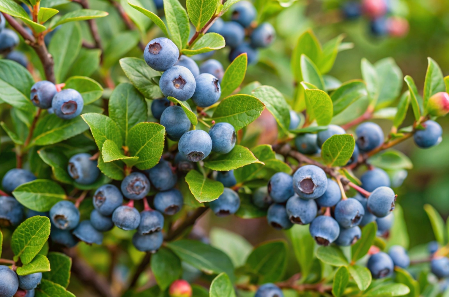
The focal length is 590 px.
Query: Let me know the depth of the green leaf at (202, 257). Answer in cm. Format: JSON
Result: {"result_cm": 24.5}
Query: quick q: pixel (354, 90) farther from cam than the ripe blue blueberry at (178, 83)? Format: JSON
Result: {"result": true}
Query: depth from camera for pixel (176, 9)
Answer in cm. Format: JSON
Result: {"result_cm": 21.3}
